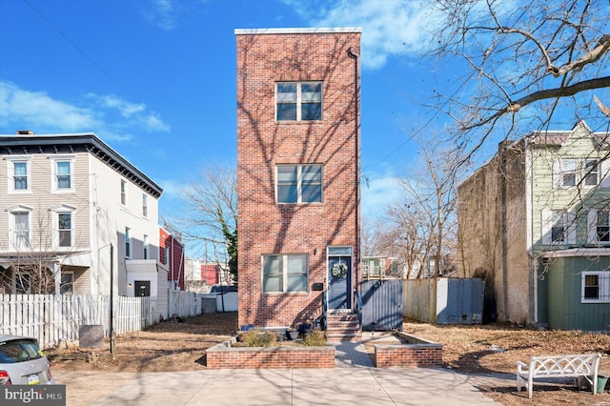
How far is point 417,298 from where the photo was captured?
983 inches

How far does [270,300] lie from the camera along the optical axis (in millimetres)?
16125

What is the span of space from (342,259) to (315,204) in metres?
2.25

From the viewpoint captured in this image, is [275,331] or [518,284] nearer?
[275,331]

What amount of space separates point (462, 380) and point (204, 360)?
622 centimetres

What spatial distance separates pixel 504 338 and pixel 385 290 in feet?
14.4

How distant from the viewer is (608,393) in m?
8.84

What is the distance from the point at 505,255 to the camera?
72.0ft

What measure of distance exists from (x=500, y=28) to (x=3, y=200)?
22.3 m

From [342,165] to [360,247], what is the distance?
308cm

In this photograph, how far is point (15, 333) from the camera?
12188mm

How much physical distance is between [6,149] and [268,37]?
14160 mm

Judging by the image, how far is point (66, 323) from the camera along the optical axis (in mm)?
14312

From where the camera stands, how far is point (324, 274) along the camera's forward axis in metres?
16.2

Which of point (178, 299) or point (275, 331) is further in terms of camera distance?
point (178, 299)

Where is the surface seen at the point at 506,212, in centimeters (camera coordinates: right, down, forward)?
(977, 44, 2188)

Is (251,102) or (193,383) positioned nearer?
(193,383)

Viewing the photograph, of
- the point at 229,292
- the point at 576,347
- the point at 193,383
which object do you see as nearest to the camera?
the point at 193,383

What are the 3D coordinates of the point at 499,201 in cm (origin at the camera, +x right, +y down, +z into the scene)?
(982, -7, 2273)

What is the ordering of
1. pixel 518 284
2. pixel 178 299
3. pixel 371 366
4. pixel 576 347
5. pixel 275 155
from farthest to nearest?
pixel 178 299 → pixel 518 284 → pixel 275 155 → pixel 576 347 → pixel 371 366

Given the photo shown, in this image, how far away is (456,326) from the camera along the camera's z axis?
20328 mm

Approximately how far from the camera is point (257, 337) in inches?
491

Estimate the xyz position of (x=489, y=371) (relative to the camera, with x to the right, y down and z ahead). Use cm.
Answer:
(440, 401, 1076)
